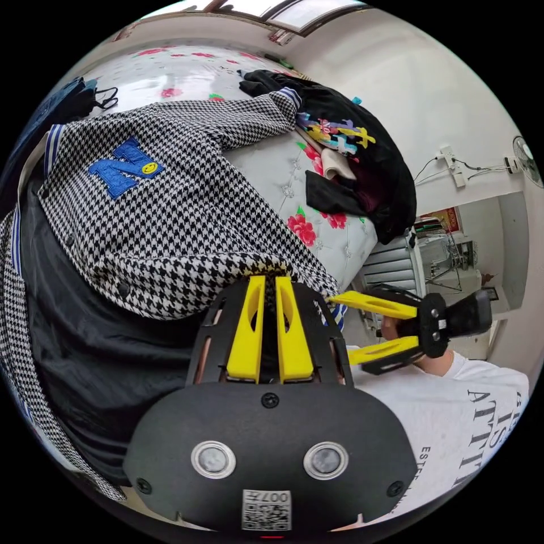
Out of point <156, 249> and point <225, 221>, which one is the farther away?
Point <225, 221>.

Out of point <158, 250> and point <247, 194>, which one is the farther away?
Point <247, 194>.

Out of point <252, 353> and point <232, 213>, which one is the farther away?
Point <232, 213>.

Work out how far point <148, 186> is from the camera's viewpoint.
0.14m.

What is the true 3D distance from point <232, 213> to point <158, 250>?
0.11m.

